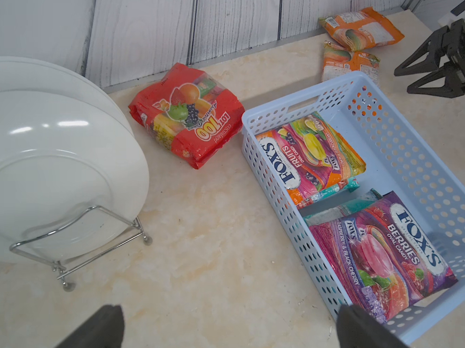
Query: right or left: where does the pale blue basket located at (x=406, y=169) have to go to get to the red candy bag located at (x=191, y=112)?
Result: Left
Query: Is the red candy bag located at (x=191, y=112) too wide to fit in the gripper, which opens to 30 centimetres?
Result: No
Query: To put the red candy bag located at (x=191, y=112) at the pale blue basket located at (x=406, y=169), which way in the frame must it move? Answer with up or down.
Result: Down
